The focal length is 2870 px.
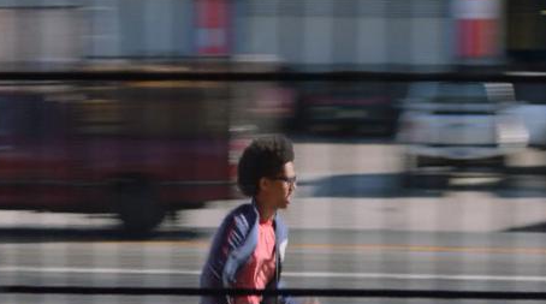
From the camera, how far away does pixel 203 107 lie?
10.2 meters

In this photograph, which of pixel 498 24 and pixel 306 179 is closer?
pixel 306 179

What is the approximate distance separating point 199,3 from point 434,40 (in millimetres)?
921

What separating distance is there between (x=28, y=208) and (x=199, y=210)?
24.2 inches

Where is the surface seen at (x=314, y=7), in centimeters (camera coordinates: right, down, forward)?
(15, -51, 1019)

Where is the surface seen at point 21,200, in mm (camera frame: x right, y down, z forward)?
(-904, 173, 10320)

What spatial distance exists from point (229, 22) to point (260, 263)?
0.89 metres

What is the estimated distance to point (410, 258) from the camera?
10211mm

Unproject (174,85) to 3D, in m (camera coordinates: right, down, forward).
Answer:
(-0.35, -0.24, 10.24)

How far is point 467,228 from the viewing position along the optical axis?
33.4 feet

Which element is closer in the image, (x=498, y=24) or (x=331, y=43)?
(x=331, y=43)

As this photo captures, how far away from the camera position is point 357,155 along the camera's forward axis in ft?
33.3

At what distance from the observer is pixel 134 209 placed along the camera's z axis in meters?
10.2

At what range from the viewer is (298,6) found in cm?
1041

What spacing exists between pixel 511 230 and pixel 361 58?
82 centimetres

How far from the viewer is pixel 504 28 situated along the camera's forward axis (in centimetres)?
1199

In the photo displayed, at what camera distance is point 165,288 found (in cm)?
1035

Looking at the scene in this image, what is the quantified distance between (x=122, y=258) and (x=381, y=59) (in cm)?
117

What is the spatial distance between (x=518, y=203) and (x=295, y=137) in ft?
2.73

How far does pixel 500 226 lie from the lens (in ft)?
33.4
